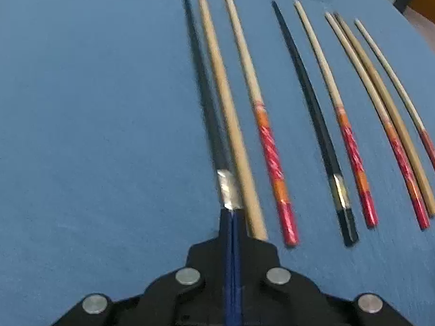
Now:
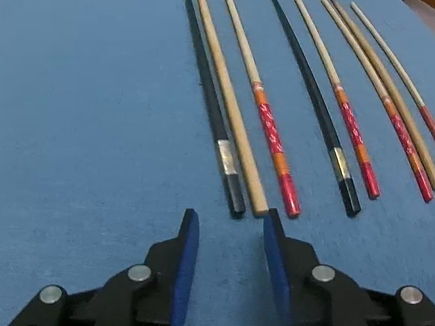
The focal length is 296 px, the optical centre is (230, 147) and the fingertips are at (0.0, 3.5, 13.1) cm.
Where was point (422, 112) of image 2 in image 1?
[422, 136]
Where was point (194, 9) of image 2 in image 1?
[195, 20]
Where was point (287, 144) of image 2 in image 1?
[287, 170]
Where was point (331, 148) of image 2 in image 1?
[331, 174]
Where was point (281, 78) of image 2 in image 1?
[283, 99]
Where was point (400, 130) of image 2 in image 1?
[400, 156]
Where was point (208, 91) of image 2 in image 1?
[208, 110]
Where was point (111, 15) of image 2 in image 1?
[109, 22]
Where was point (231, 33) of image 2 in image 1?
[233, 48]
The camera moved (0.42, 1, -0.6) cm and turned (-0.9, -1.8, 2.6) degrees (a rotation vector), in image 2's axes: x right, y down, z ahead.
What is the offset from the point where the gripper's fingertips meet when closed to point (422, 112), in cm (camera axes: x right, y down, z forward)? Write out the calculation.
Same point in image 1: (422, 136)
Lens distortion: too large to triangulate
Depth ~ 21.5 cm
Right of the camera ~ 16.6 cm
Down from the camera ~ -3.0 cm
Offset = (right, down, depth) - fingertips = (16.6, -3.0, 21.5) - (0.0, 3.5, 13.1) = (16.6, -6.5, 8.4) cm
Between the fingers? no
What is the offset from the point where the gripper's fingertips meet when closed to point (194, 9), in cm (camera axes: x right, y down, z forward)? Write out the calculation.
Same point in image 1: (195, 20)
Lens distortion: too large to triangulate
Depth ~ 23.3 cm
Right of the camera ~ -3.1 cm
Down from the camera ~ -11.8 cm
Offset = (right, down, depth) - fingertips = (-3.1, -11.8, 23.3) - (0.0, 3.5, 13.1) = (-3.1, -15.3, 10.2) cm
Between the fingers? no
